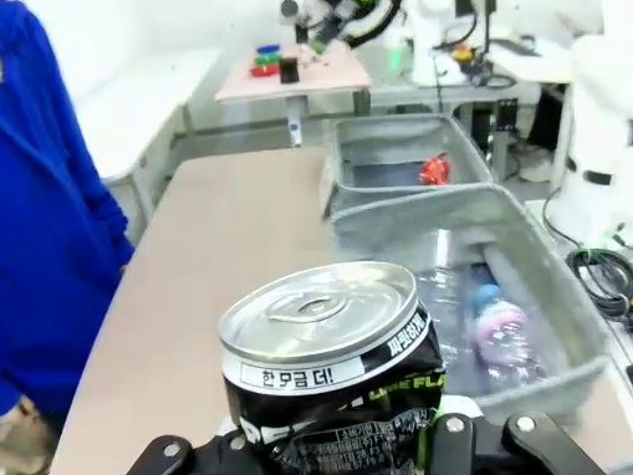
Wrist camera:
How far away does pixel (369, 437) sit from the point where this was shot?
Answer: 10.0 centimetres.
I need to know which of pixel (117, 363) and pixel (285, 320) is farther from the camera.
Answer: Pixel (117, 363).
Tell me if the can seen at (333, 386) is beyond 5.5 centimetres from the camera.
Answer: Yes.
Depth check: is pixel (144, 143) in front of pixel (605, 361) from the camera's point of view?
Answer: No.
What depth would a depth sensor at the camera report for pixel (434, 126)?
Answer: 81.5 centimetres.
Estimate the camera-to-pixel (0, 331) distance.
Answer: 56.4 centimetres.
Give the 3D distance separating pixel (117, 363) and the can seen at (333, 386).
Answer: 47.0 centimetres.
